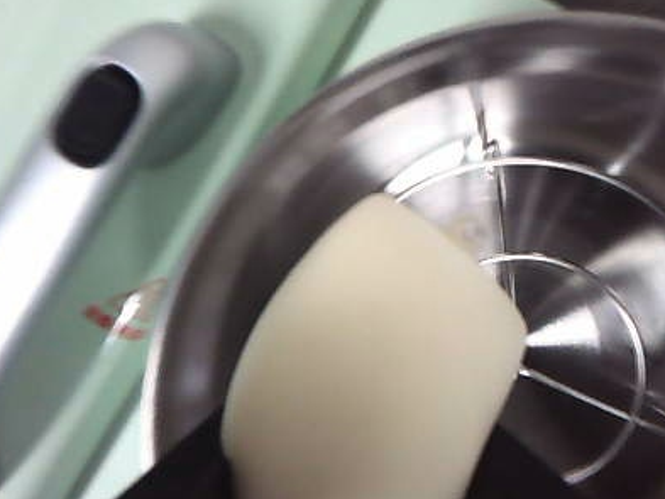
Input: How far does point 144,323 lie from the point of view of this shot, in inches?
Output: 8.6 in
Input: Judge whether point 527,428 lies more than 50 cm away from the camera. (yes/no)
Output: no
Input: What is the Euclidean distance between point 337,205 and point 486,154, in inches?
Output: 1.7 in
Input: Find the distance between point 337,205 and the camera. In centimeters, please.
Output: 16.8 cm
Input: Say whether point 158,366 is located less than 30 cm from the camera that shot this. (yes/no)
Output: yes
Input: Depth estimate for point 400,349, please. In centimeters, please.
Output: 9.1 cm
